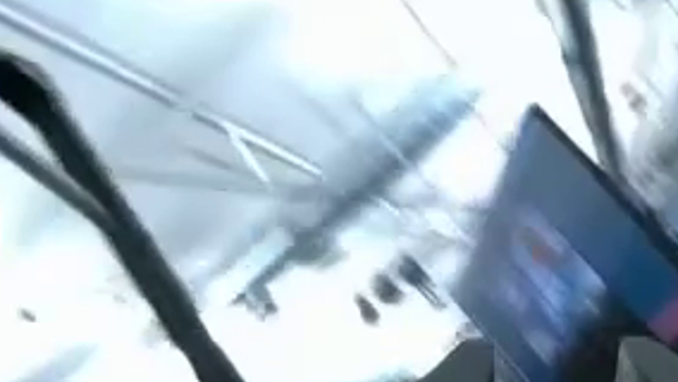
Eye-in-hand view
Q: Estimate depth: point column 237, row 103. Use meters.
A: It's 3.24 m away.
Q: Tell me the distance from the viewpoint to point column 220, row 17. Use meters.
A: 2.90 m.
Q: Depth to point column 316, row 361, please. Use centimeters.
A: 420 cm from the camera.
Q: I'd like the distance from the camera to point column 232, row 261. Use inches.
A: Maybe 157 in.
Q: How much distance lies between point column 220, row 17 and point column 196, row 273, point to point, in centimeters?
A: Roughly 143 cm.
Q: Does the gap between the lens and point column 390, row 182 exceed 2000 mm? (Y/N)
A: Y
